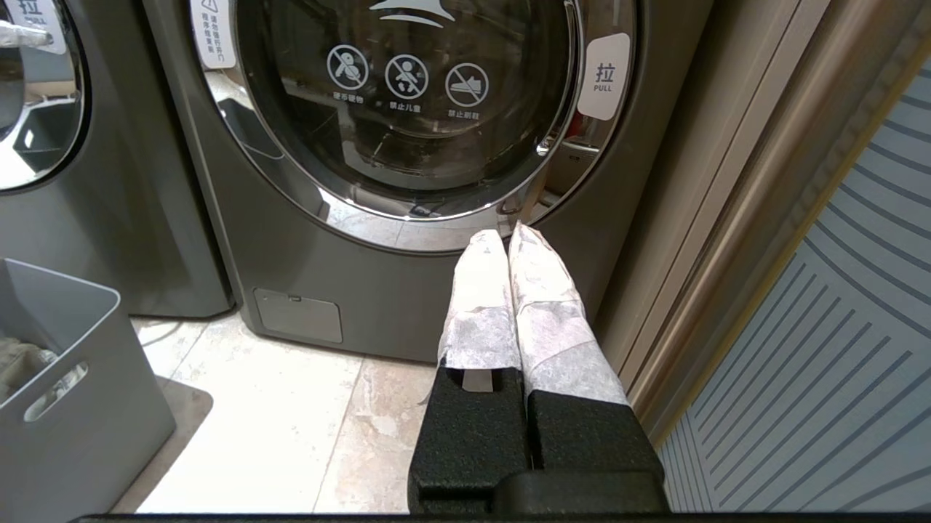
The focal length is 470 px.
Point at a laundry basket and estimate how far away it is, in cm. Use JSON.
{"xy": [76, 452], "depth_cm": 58.3}
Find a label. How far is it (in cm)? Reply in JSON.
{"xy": [609, 49], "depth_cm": 54.9}
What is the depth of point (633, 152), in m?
0.637
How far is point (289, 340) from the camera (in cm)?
94.0
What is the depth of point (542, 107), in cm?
61.0
